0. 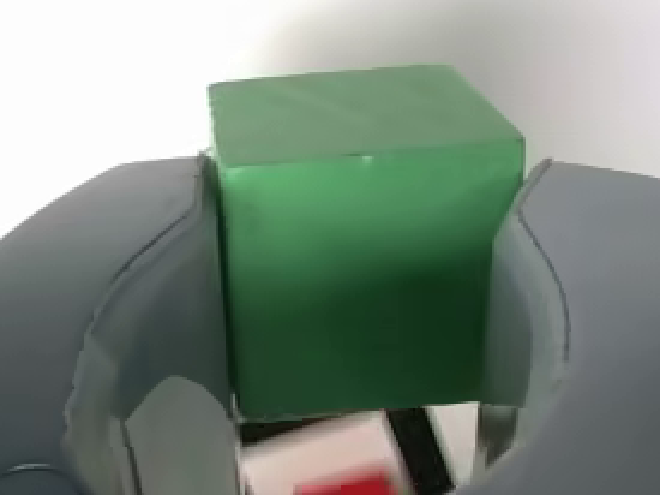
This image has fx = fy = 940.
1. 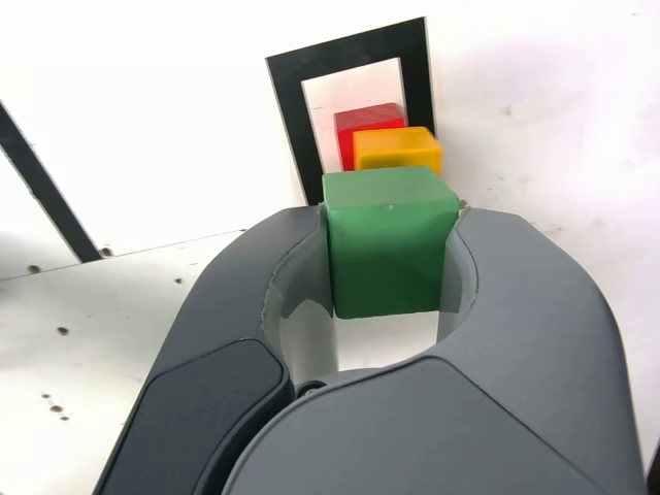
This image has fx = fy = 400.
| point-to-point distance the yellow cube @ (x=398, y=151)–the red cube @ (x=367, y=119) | 2.0 inches |
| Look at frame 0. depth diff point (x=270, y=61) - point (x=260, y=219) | 7.9 inches |
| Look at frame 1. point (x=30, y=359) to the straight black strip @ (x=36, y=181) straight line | 7.7 inches |
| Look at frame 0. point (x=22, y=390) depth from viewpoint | 3.2 inches |
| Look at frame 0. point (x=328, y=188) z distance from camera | 4.4 inches |
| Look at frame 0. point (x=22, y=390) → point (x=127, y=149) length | 9.8 inches |
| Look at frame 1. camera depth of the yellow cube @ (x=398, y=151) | 7.6 inches |
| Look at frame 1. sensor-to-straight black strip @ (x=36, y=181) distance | 11.1 inches |
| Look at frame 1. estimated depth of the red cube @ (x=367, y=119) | 9.2 inches |
